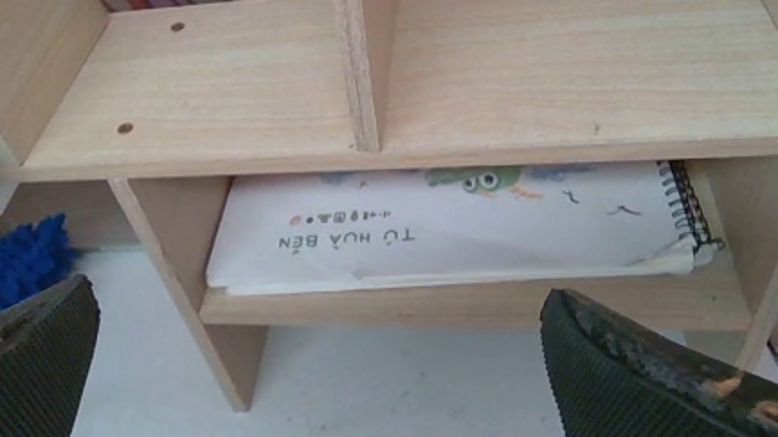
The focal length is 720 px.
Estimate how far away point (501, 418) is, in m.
0.488
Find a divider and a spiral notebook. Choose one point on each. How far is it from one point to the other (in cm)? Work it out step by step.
Divider: pixel (9, 15), depth ~ 35.5 cm
Spiral notebook: pixel (409, 227), depth ~ 43.4 cm
Offset across the image ~ 23.5 cm
Depth offset = 43.4 - 35.5 = 7.9 cm
Distance = sqrt(offset across the image**2 + depth offset**2) = sqrt(23.5**2 + 7.9**2) = 24.8 cm
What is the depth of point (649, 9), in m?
0.357
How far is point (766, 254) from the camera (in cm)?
34.9
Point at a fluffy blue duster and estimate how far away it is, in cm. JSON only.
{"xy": [0, 270], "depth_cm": 59.3}
